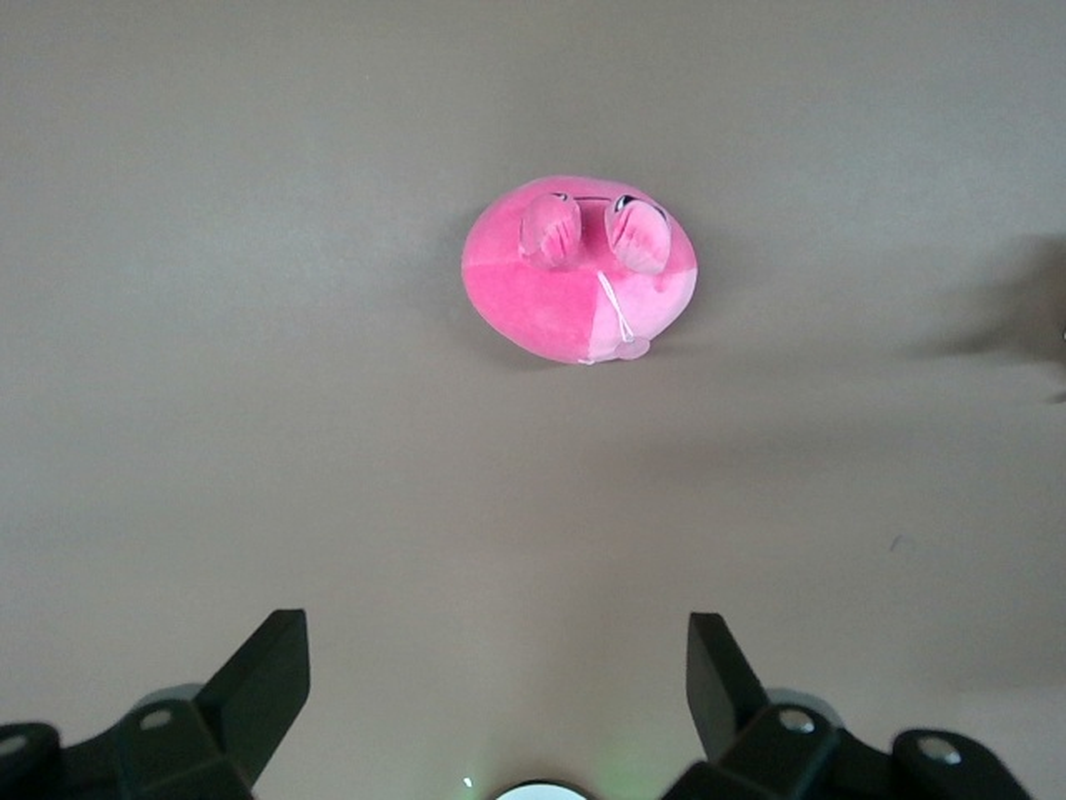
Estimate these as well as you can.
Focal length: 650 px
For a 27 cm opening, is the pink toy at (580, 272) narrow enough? Yes
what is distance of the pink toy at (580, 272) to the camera 46.0 cm
